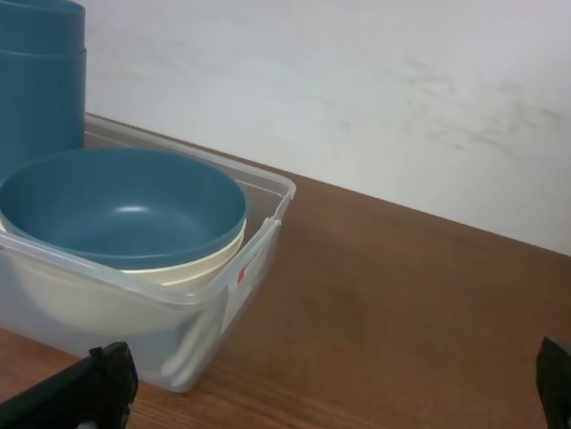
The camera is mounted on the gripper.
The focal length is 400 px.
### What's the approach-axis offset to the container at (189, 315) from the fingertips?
Around 11.0 cm.

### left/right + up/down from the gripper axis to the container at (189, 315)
7.9 cm left, 7.3 cm down.

